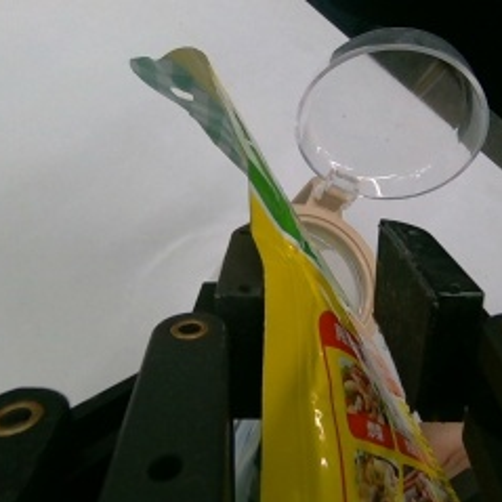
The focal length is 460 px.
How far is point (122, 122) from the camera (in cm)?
31.9
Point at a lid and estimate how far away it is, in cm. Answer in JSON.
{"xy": [393, 108], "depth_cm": 19.6}
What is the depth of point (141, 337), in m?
0.27
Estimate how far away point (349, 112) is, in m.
0.20
